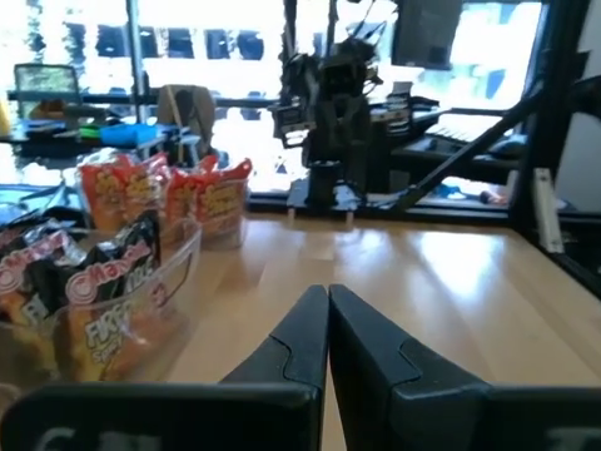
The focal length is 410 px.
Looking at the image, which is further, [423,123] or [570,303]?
[423,123]

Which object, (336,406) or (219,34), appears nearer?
(336,406)

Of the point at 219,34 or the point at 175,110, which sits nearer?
the point at 175,110

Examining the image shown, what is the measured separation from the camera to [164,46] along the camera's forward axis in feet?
10.114

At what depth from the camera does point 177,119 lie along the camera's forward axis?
8.660ft

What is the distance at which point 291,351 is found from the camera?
0.224ft

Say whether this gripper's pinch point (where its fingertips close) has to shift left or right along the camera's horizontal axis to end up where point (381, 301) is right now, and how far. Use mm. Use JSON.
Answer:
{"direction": "right", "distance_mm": 89}

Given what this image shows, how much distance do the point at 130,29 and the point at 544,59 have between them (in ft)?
10.330

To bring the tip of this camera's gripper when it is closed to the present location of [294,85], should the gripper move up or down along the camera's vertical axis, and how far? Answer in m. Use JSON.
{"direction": "up", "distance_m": 0.257}

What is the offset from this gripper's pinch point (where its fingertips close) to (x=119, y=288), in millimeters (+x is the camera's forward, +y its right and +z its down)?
(209, -152, 31)

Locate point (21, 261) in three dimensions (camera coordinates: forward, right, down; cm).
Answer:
(31.2, -22.2, 2.9)

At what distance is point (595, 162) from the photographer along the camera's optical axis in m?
3.023

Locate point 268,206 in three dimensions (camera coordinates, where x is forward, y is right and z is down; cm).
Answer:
(76.9, -6.1, -3.6)

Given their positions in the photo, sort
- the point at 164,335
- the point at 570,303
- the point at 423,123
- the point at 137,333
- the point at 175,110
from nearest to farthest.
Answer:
the point at 137,333 < the point at 164,335 < the point at 570,303 < the point at 423,123 < the point at 175,110

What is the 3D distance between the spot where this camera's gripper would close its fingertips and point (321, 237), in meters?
0.555

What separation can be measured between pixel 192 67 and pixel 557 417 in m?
3.443

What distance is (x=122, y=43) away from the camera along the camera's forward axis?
10.099ft

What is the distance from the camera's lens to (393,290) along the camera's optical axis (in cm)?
50.9

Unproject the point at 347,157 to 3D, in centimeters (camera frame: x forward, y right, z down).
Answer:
(71.5, 8.2, -11.9)

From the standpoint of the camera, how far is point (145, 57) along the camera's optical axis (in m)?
3.112

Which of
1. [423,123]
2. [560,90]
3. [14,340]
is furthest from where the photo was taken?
[423,123]

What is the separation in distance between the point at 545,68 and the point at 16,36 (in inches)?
145.42

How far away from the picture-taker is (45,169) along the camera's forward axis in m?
3.265

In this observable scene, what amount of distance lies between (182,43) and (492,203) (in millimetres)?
2925

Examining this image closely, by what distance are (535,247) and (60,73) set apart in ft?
11.435

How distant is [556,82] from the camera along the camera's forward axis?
2.155ft

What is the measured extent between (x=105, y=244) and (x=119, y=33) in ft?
10.954
